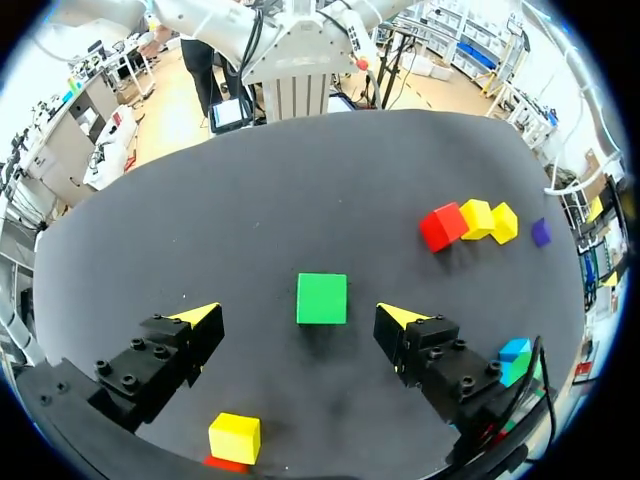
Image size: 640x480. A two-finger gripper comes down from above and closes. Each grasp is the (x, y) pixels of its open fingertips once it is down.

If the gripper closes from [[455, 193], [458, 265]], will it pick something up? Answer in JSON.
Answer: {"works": false, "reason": "slips"}

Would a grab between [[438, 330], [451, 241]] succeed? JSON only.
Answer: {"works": false, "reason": "finger_hits_object"}

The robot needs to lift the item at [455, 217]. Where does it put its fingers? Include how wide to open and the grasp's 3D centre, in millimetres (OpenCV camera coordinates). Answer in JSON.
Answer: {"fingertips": [[436, 274], [440, 197]], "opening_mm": 81, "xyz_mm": [120, -1, 164]}

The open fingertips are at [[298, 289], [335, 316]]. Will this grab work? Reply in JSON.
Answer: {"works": false, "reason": "too_narrow"}

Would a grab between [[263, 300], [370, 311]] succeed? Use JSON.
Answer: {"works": true}

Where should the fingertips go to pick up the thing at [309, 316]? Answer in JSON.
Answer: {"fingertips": [[281, 299], [355, 300]]}

